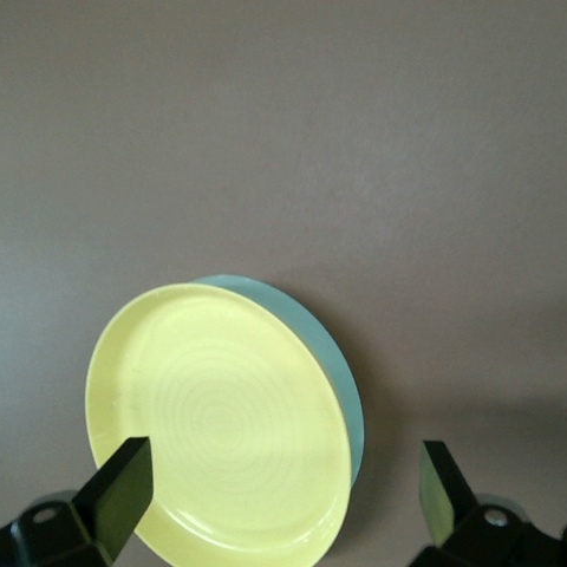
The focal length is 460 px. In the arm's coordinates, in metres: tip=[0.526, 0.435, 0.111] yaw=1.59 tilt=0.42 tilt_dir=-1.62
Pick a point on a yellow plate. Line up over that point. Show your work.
Yellow plate: pixel (196, 371)
Spot straight below the gripper: (381, 370)
Error right in the image ≈ -0.116 m
Error up in the image ≈ -0.008 m
Image right, in the arm's axes = (cos(yaw), sin(yaw)) = (cos(1.59), sin(1.59)) = (-0.019, 1.000)
Image up, in the arm's axes = (-sin(yaw), cos(yaw)) = (-1.000, -0.019)
Move = error right · image right + error up · image up = -0.116 · (-0.019, 1.000) + (-0.008) · (-1.000, -0.019) = (0.010, -0.116) m
New position = tip + move = (0.526, 0.435) + (0.010, -0.116) = (0.536, 0.319) m
Length of the move = √(0.010² + (-0.116)²) = 0.116 m
Lined up to begin with (within 0.02 m)? 0.116 ≥ 0.02, so no
